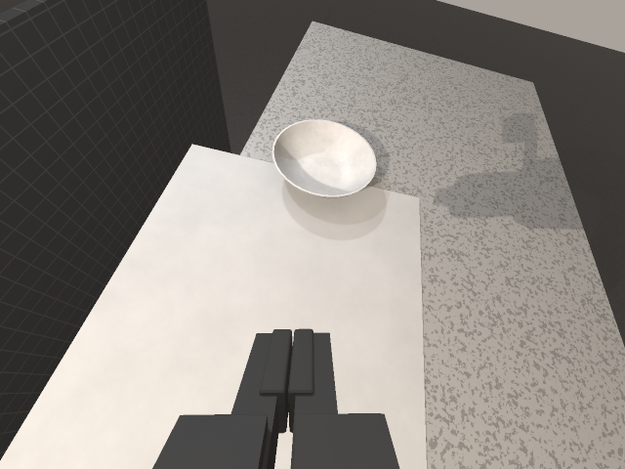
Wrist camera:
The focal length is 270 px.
Euclidean distance to the bowl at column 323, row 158 from fingertips (millimeters): 430
Euclidean distance to the spot at column 220, row 207 from fingertips (millimeters): 350
Euclidean distance to the spot at column 134, row 441 from fingertips (millimeters): 287
Euclidean distance to the spot at column 178, row 275 from fingertips (millimeters): 303
